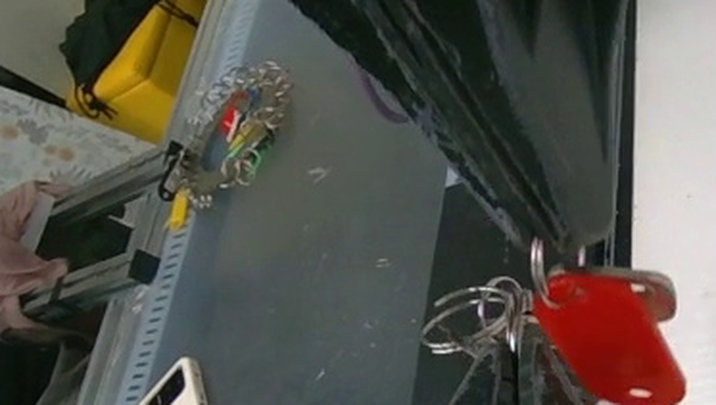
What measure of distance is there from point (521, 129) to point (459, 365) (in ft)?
1.302

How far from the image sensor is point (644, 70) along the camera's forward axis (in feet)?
1.616

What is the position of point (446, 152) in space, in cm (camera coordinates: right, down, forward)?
(1.4, -0.7, 12.4)

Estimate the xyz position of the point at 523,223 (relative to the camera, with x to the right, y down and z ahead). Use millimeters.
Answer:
(27, 3, 131)

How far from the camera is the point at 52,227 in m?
1.040

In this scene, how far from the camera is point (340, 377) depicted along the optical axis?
573 millimetres

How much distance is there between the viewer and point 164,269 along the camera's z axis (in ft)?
2.743

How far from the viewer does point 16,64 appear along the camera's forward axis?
2.687 m

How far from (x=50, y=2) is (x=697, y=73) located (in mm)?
2624

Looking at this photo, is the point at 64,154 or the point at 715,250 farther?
the point at 64,154

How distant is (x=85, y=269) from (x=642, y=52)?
639mm

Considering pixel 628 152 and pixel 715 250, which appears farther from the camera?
pixel 628 152

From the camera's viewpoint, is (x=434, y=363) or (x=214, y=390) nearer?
(x=434, y=363)

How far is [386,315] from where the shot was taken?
0.568 metres

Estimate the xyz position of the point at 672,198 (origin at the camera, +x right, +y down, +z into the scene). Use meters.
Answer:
(0.172, -0.003, 0.433)

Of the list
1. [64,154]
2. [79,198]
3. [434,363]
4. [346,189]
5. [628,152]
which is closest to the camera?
[628,152]

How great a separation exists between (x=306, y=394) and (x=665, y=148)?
0.302 m

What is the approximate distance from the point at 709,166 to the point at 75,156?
238.8 cm

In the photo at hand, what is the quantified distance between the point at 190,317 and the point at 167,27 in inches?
74.83

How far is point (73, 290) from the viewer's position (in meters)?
0.923

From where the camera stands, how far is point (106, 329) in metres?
0.868

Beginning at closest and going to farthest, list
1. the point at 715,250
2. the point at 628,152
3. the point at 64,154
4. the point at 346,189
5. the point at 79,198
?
the point at 715,250 → the point at 628,152 → the point at 346,189 → the point at 79,198 → the point at 64,154

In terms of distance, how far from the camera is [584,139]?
5.07 inches
